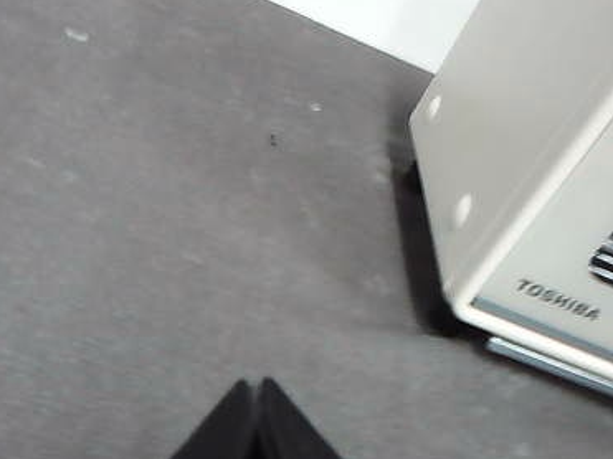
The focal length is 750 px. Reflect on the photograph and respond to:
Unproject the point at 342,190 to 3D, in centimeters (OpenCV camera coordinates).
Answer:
(2.2, -2.4, 46.7)

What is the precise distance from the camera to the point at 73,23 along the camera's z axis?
0.491m

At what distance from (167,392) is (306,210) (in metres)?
0.175

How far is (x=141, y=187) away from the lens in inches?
14.75

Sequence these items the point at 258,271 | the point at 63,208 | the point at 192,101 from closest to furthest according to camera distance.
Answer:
the point at 63,208, the point at 258,271, the point at 192,101

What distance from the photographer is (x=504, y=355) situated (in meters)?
0.396

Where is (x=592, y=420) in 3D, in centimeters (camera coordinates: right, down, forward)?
(14.1, 9.5, 38.6)

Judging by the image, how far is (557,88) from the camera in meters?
0.332

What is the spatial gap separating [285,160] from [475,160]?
127mm

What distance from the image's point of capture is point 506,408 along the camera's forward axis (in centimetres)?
36.2

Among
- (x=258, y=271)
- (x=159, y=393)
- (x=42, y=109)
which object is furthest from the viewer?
(x=42, y=109)

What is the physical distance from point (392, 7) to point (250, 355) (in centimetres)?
49.6

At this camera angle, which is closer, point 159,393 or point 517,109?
point 159,393

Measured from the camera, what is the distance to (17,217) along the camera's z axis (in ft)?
1.035

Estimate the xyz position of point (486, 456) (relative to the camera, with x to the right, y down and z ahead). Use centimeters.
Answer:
(7.6, 9.7, 32.9)

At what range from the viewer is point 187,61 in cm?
52.1

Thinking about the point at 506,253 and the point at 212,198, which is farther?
the point at 212,198

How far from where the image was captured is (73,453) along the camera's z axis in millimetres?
239

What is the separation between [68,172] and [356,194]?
0.606ft

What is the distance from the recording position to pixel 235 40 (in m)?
0.593

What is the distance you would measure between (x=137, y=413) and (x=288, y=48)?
0.430 meters

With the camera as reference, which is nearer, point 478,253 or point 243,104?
point 478,253

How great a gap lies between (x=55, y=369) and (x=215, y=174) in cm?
17.9
